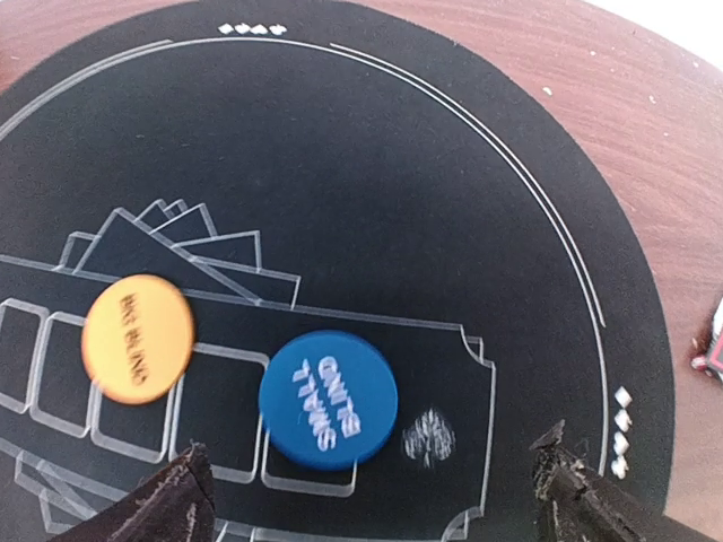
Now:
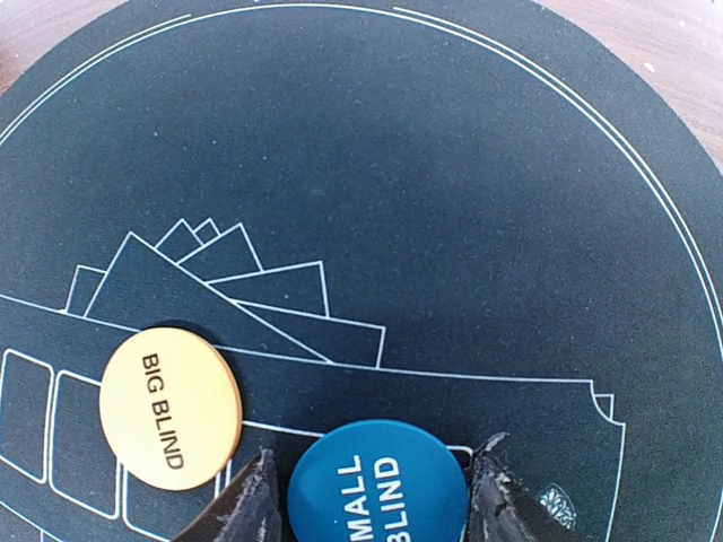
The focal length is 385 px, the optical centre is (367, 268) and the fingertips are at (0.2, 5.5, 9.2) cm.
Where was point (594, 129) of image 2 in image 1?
[480, 140]
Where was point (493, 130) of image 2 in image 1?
[393, 141]
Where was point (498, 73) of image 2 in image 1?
[405, 98]
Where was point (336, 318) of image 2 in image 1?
[264, 271]
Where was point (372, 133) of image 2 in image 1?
[301, 142]
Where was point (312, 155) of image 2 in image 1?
[256, 156]
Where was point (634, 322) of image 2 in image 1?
[504, 286]
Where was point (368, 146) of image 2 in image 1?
[298, 151]
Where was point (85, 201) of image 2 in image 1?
[80, 184]
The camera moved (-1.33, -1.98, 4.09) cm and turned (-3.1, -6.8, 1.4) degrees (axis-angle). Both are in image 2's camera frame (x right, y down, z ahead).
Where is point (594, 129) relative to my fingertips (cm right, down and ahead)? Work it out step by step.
In image 1: (480, 140)
Lens distortion: too large to triangulate
Estimated depth: about 12.4 cm
Right of the camera: about 8.8 cm
Down from the camera: about -5.4 cm
From the fingertips = (right, down, depth) - fingertips = (8.8, -5.4, 12.4) - (0.2, 5.5, 9.2) = (8.6, -10.9, 3.2) cm
If I closed now, would that point be between the fingertips? no
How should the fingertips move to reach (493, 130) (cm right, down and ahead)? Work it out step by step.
In image 1: (393, 141)
Lens distortion: too large to triangulate
Estimated depth: about 12.3 cm
Right of the camera: about 4.4 cm
Down from the camera: about -4.8 cm
From the fingertips = (right, down, depth) - fingertips = (4.4, -4.8, 12.3) - (0.2, 5.5, 9.2) = (4.2, -10.3, 3.1) cm
If I closed now, would that point be between the fingertips? no
